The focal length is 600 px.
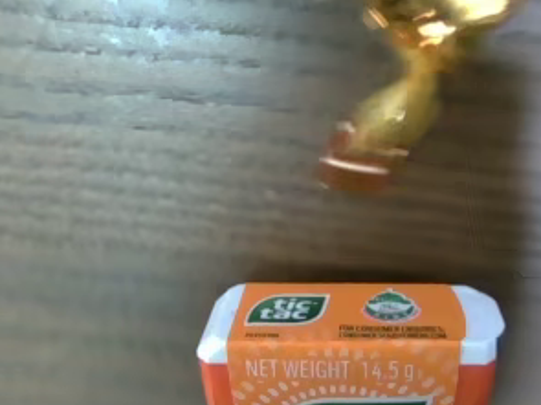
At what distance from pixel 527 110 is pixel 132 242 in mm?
64

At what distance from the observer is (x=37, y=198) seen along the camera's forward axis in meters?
0.096

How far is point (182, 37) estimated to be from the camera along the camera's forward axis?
8.5cm

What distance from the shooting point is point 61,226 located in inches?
3.82

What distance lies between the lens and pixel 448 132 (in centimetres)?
8.6

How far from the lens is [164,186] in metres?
0.093

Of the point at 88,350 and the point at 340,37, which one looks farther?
the point at 88,350

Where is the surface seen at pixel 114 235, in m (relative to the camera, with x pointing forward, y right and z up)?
(0.097, -0.024, -0.005)

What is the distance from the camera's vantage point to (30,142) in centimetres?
9.2

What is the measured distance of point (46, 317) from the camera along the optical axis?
104 millimetres

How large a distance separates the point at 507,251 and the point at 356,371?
3.7cm

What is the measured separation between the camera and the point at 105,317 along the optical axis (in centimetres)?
10.3

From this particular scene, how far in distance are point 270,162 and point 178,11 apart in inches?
0.96

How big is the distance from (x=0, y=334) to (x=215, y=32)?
0.064 m

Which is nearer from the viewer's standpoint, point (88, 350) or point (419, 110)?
point (419, 110)

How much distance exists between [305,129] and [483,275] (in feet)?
0.124

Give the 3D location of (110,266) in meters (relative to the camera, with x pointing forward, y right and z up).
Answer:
(0.099, -0.025, -0.010)

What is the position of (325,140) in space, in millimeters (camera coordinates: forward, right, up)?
(88, 8, 9)

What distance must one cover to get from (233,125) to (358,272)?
0.101ft

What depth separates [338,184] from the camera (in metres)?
0.091
